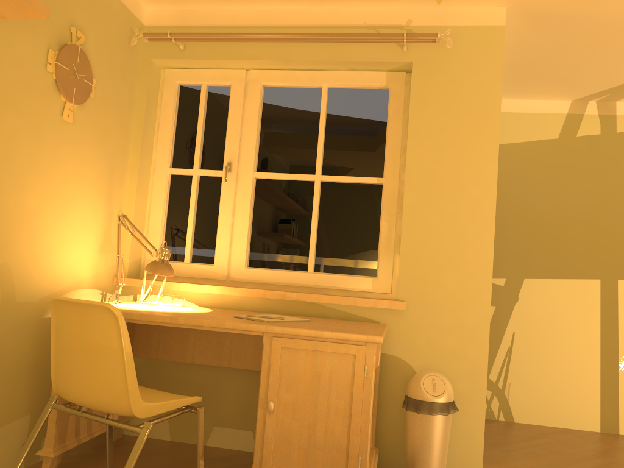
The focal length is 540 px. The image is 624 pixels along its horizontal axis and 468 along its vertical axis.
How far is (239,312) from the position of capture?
269 centimetres

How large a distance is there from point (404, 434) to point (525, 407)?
5.43 ft

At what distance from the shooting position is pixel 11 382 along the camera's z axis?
223 cm

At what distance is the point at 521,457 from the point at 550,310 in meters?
1.26

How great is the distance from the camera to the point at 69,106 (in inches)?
97.6

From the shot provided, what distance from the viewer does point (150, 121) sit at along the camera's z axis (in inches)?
125

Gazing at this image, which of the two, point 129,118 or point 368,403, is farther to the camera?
point 129,118

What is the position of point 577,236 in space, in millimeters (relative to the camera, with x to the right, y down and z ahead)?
(1946, 20, 3962)

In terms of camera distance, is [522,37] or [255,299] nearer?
[255,299]

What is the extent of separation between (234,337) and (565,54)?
259 centimetres

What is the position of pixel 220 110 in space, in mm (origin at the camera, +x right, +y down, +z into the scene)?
(-539, -725, 3175)

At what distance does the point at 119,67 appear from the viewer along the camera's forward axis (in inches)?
114

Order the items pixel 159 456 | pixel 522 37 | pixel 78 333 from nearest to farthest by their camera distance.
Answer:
pixel 78 333 < pixel 159 456 < pixel 522 37

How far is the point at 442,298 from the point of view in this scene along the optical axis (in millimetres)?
2719

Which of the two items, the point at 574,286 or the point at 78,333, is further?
the point at 574,286

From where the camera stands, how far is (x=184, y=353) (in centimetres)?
284

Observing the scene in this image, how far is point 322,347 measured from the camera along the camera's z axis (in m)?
2.11

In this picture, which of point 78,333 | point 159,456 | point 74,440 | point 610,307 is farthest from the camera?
point 610,307

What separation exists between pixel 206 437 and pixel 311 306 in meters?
0.88

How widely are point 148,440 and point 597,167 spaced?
140 inches

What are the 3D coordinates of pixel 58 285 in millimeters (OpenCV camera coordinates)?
(-1170, 238, 2497)

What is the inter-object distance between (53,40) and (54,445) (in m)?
1.73

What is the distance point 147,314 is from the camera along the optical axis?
87.5 inches
